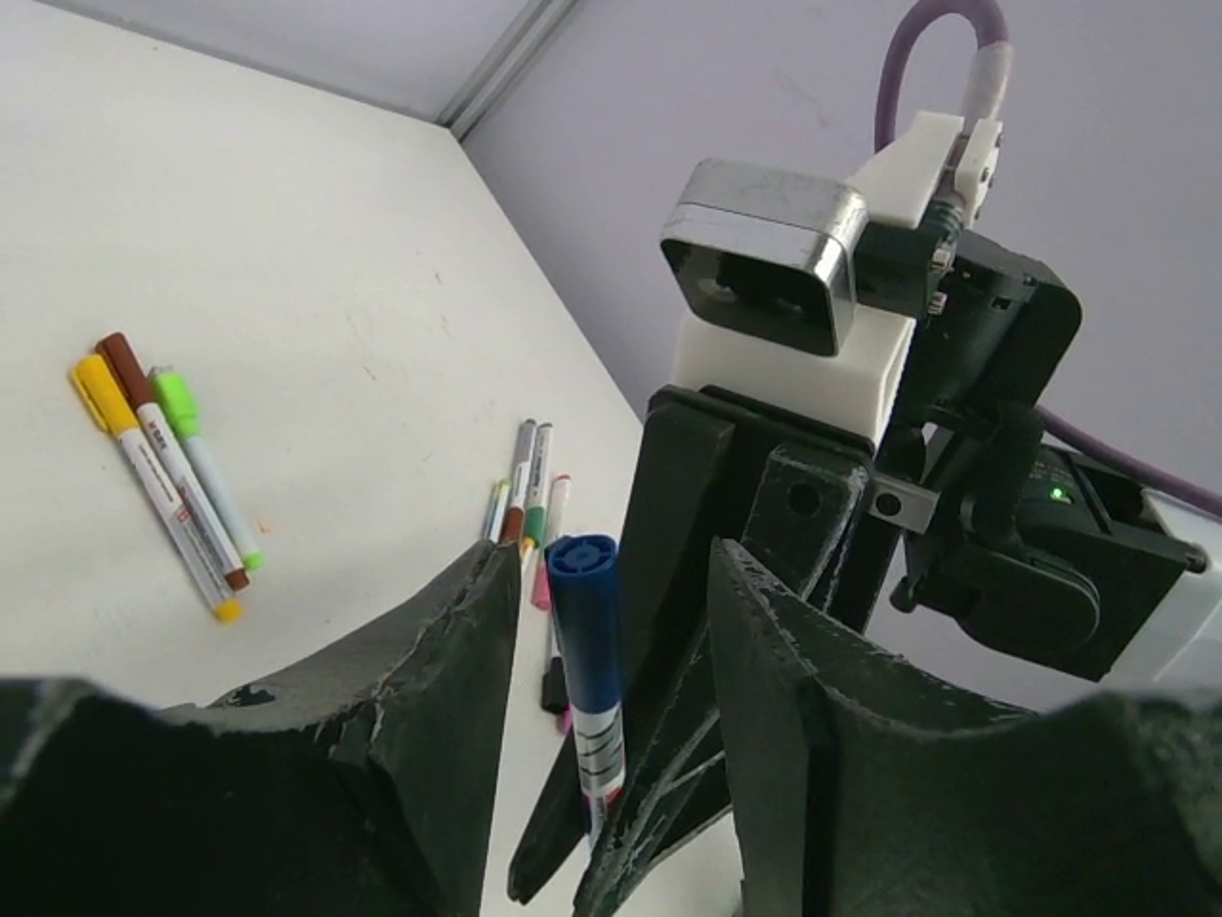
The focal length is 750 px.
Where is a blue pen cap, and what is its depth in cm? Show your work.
Position in the image: (583, 564)
Edge pixels: (556, 626), (619, 622)
Apparent size = √((619 - 556)² + (626 - 622)²) = 63 px
Physical size ≈ 1.1 cm
Depth = focal length × physical size / apparent size = 750 × 1.1 / 63 = 13.1 cm
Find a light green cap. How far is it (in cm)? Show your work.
Position in the image: (176, 400)
Edge pixels: (160, 369), (193, 434)
Apparent size = √((193 - 160)² + (434 - 369)²) = 73 px
Physical size ≈ 3.7 cm
Depth = focal length × physical size / apparent size = 750 × 3.7 / 73 = 38.0 cm
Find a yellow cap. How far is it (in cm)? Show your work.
Position in the image: (96, 383)
Edge pixels: (82, 360), (122, 432)
Apparent size = √((122 - 82)² + (432 - 360)²) = 82 px
Physical size ≈ 3.9 cm
Depth = focal length × physical size / apparent size = 750 × 3.9 / 82 = 35.7 cm
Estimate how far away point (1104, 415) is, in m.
0.564
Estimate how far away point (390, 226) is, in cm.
60.1
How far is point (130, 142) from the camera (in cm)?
44.9
